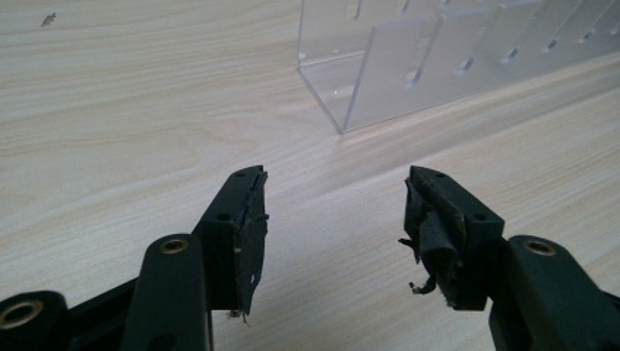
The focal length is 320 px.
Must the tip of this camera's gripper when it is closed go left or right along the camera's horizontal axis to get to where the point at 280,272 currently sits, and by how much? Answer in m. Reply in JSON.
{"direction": "left", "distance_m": 0.023}

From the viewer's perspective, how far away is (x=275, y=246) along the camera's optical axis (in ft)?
0.476

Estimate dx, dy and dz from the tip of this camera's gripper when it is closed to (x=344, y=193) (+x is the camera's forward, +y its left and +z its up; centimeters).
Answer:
(5.1, -0.8, -0.2)

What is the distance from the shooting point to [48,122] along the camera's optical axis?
168 mm

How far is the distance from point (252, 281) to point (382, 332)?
0.239ft

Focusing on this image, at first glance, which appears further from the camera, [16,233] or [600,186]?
[600,186]

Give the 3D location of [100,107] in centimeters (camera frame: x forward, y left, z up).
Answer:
(17.8, 11.8, 3.9)

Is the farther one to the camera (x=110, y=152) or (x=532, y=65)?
(x=532, y=65)

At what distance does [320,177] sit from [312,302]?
63 millimetres

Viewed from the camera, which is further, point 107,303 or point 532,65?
point 532,65

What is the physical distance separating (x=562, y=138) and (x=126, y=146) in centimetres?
26.7

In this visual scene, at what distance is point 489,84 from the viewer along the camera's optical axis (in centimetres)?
21.5

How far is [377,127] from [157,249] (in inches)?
6.01

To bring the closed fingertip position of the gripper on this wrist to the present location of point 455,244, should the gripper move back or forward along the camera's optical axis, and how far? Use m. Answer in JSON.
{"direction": "back", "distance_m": 0.036}

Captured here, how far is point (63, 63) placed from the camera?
0.193m

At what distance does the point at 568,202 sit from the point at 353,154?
0.411 feet

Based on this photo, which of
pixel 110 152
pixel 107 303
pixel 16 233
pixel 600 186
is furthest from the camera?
pixel 600 186

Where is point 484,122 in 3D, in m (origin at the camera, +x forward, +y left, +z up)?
(0.208, -0.115, 0.035)

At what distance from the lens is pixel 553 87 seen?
23.8 centimetres

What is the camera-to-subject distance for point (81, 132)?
0.167 metres

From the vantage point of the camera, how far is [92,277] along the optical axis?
129 mm

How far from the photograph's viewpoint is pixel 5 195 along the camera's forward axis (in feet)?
0.471

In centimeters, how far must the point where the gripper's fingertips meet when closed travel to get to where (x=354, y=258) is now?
4.6

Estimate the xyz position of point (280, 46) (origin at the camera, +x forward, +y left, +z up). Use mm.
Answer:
(227, 22, 93)

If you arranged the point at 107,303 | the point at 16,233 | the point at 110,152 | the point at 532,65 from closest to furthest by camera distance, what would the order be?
the point at 107,303 < the point at 16,233 < the point at 110,152 < the point at 532,65

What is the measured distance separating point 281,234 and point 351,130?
0.255ft

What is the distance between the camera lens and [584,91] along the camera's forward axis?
0.786 feet
